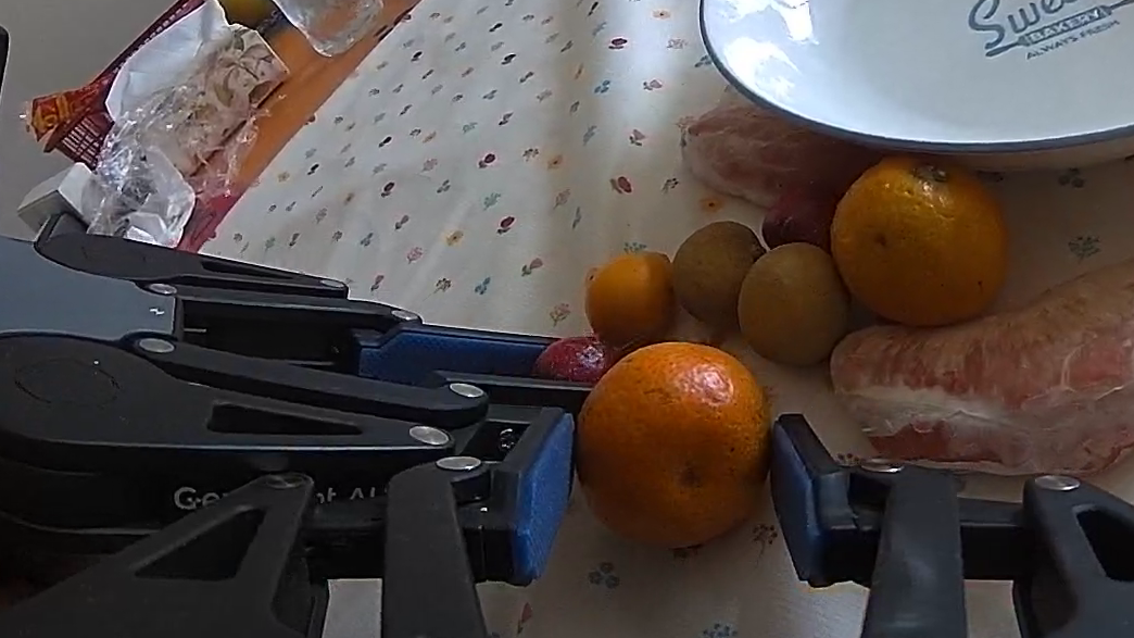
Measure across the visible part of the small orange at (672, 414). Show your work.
Real size ~ 3.6 cm
Edge pixels: (669, 546), (675, 342)
Size in pixels = sqrt((675 - 669)**2 + (546 - 342)**2) = 204 px
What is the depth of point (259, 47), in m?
0.534
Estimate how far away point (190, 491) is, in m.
0.098
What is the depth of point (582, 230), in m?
0.257
